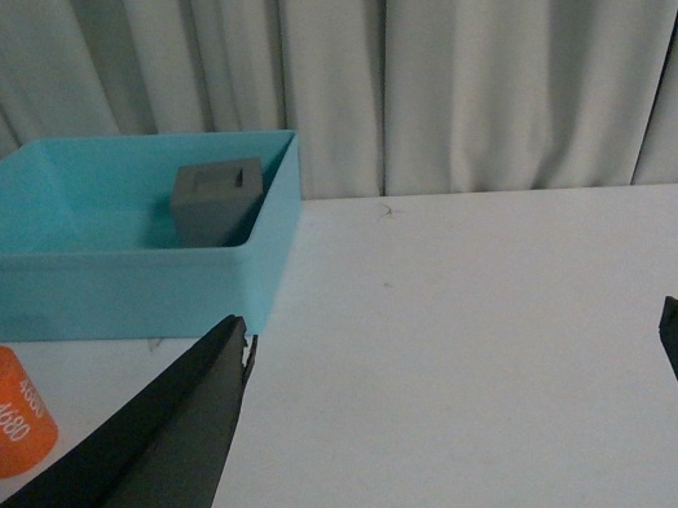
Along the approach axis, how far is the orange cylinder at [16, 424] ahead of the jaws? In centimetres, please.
14.4 centimetres
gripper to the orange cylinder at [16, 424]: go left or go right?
left
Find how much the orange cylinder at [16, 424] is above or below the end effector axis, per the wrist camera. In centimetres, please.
22.8 centimetres down
